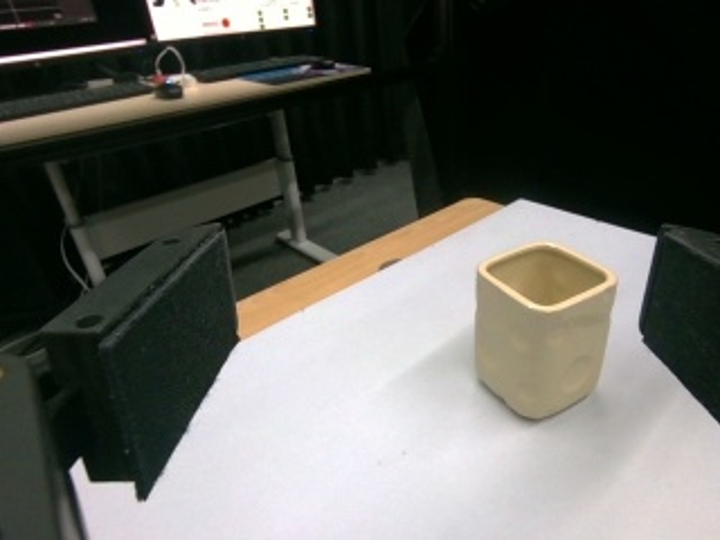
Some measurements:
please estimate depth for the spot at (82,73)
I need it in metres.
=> 1.622m
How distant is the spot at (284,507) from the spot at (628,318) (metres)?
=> 0.352m
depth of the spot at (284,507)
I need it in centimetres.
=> 33.3cm
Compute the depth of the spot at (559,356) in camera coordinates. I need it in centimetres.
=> 32.8cm
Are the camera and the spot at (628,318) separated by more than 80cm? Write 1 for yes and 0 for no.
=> 0
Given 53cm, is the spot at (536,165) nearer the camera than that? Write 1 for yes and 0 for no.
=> 0
